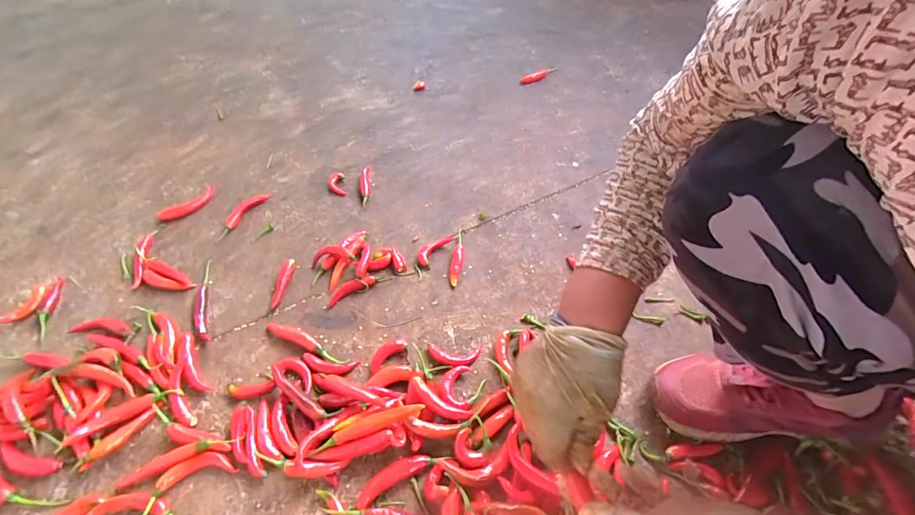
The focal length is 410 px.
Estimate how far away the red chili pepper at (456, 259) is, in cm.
65.0
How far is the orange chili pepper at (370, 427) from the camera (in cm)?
47.3
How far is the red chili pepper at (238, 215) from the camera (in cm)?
71.9
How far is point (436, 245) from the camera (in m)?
0.653
